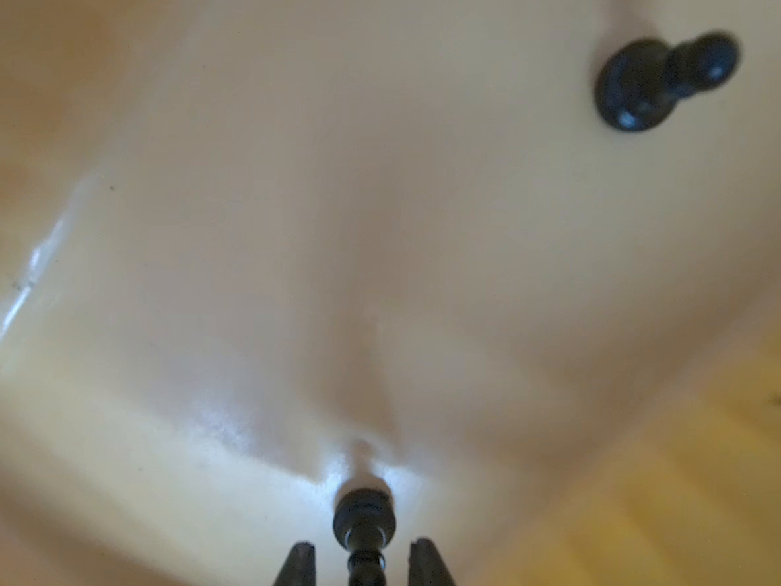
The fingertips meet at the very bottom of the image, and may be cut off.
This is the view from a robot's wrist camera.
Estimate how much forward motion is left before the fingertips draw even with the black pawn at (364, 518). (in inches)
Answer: The black pawn at (364, 518): 0.6 inches.
